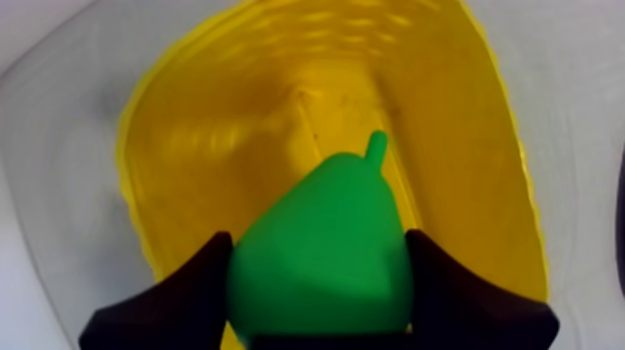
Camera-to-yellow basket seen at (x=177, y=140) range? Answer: ~19.8 centimeters
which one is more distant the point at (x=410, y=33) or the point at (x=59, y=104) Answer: the point at (x=59, y=104)
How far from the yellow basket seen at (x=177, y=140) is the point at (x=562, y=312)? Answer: ~34.9 centimeters
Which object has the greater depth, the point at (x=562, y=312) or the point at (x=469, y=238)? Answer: the point at (x=562, y=312)
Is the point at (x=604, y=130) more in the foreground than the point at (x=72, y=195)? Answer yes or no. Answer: yes
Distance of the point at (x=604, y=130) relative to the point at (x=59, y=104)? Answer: ~50.0 centimeters
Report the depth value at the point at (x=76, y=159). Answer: ~27.9 centimeters
